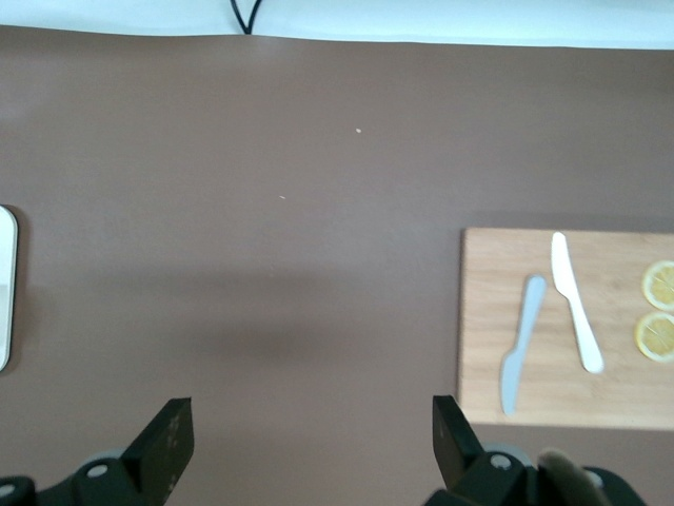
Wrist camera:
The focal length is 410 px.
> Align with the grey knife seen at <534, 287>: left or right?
I'd say right.
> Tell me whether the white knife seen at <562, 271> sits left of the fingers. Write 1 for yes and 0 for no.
0
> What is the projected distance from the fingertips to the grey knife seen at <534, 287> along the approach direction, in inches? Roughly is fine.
The grey knife seen at <534, 287>: 13 in.
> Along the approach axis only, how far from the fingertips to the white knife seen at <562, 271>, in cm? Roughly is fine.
33 cm in the pointing direction.
